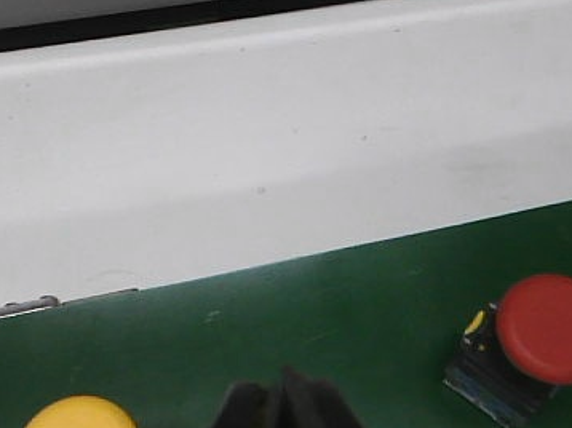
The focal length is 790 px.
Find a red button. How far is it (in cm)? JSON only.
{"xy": [553, 321], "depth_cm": 28.2}
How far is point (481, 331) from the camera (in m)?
0.305
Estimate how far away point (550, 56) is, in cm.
47.6
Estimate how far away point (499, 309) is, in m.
0.291
